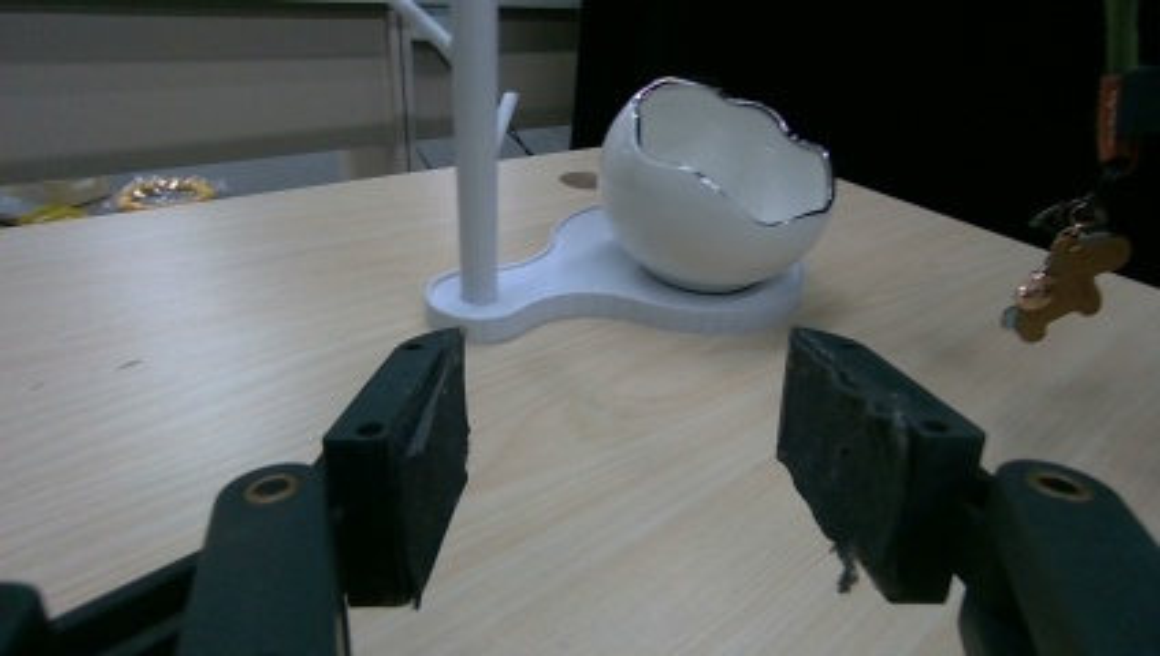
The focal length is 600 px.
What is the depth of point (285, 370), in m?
0.280
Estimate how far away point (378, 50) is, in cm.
152.5
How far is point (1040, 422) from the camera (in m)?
0.292
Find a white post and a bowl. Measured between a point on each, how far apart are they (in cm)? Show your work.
White post: at (480, 135), depth: about 27.3 cm
Bowl: at (701, 184), depth: about 28.9 cm
Gap in the image plane: about 10.7 cm
Depth gap = 28.9 - 27.3 = 1.6 cm
Total distance = sqrt(gap in the image plane^2 + depth gap^2) = sqrt(10.7^2 + 1.6^2) = 10.8 cm
